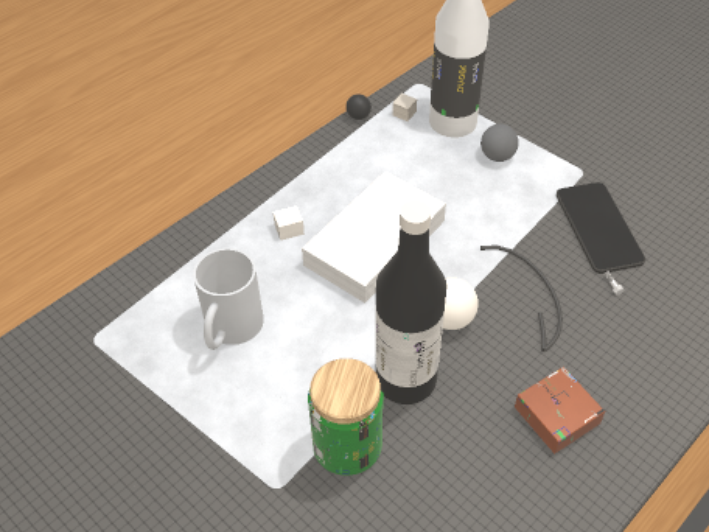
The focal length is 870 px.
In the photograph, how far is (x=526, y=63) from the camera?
4.805 ft

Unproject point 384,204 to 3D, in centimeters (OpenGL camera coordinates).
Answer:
(4.2, 8.5, -120.9)

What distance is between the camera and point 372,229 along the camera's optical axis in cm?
118.0

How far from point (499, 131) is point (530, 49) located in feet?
0.96

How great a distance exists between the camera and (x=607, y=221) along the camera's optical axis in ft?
4.01

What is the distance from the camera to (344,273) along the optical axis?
3.717 feet

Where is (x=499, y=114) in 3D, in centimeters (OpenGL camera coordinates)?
(23.2, 24.3, -138.2)

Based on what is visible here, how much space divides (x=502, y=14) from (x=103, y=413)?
97.7 cm

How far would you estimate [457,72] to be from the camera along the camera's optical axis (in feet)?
4.11

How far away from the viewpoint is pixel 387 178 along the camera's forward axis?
124.1 centimetres

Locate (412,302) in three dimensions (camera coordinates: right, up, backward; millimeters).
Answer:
(61, -38, -901)

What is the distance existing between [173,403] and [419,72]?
70.3 centimetres

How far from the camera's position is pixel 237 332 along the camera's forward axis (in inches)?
42.96

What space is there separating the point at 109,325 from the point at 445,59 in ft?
1.92

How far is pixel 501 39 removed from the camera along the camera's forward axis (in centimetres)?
150.6

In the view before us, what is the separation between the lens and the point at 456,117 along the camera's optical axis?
4.321 ft
